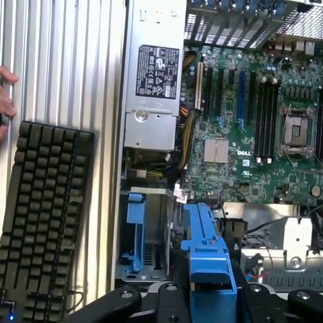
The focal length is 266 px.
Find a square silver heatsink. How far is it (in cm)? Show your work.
Pixel: (216, 150)
Edge pixels: (203, 149), (228, 150)
Apparent size = √((228 − 203)² + (150 − 149)²) = 25 px
Real size ≈ 4.5 cm
Distance = focal length × real size / apparent size = 266 × 4.5 / 25 = 47.9 cm
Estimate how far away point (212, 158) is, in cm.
48.5
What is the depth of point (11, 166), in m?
0.473
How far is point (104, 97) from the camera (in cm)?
49.1
